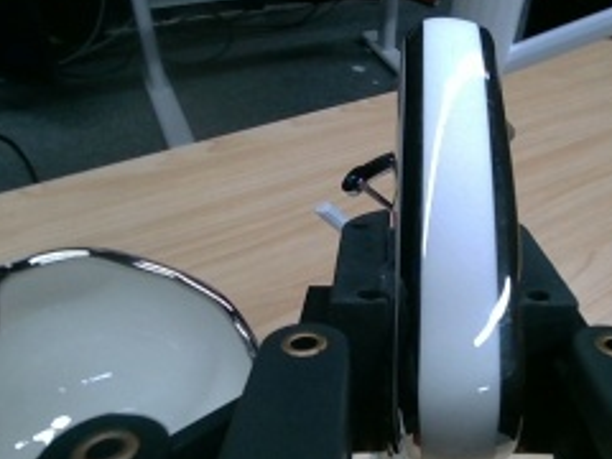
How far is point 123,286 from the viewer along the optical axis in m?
0.24

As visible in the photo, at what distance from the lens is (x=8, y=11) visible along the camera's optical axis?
1605mm

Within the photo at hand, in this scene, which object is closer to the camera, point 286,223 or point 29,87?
point 286,223

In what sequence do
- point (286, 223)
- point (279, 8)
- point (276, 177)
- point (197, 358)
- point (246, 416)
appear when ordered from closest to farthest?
point (246, 416) → point (197, 358) → point (286, 223) → point (276, 177) → point (279, 8)

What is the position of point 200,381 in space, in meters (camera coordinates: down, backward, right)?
(0.070, -0.262, -0.048)

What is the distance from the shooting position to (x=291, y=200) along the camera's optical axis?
15.93 inches

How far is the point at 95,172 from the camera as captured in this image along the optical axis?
0.43 m

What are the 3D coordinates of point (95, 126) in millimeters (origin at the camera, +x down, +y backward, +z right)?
(-284, -1600, -571)

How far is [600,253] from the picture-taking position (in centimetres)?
35.8

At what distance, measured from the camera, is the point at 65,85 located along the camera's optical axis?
5.722 ft

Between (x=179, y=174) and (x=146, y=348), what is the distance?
0.20 m

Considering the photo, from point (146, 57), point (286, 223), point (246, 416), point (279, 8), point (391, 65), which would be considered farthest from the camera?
point (279, 8)

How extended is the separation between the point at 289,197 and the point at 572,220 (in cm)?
20.6

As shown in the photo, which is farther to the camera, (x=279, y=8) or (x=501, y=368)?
(x=279, y=8)

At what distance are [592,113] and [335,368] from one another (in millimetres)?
499

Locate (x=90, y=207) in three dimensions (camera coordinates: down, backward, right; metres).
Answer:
(-0.015, -0.403, -0.147)

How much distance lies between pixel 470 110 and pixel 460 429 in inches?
1.85

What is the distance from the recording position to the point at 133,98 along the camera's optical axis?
66.58 inches

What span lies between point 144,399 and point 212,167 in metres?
0.21

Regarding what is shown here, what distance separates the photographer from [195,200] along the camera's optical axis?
1.334 ft

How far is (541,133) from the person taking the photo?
45.6cm

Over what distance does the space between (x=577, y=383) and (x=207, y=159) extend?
1.295ft

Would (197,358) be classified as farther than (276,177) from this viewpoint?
No
